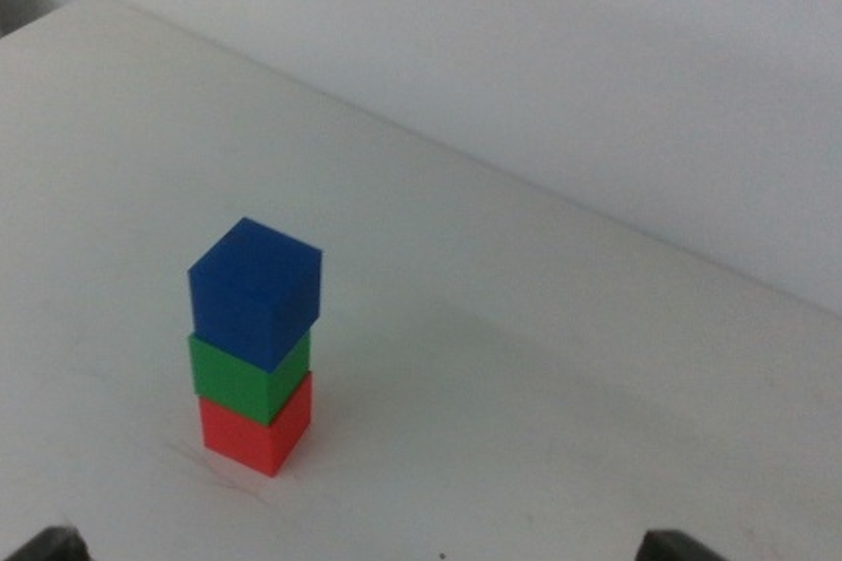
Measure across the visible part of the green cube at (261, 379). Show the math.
Actual size ≈ 6.2 cm
Opposite edges: (194, 381), (300, 378)
Size in pixels = √((300 − 194)² + (381 − 378)²) = 106 px
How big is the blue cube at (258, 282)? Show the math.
Actual size ≈ 6.9 cm
Opposite edges: (225, 349), (283, 233)
Size in pixels = √((283 − 225)² + (349 − 233)²) = 130 px
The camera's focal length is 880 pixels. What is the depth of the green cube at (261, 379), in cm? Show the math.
Distance = focal length × actual size / size in pixels = 880 × 6.2 / 106 = 51.5 cm
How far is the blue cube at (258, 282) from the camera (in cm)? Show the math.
Distance = focal length × actual size / size in pixels = 880 × 6.9 / 130 = 46.7 cm
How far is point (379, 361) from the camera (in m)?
0.615
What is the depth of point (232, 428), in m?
0.528
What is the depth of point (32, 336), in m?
0.616
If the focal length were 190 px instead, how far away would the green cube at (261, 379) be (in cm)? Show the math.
Distance = focal length × actual size / size in pixels = 190 × 6.2 / 106 = 11.1 cm
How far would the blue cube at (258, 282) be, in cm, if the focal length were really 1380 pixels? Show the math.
Distance = focal length × actual size / size in pixels = 1380 × 6.9 / 130 = 73.2 cm
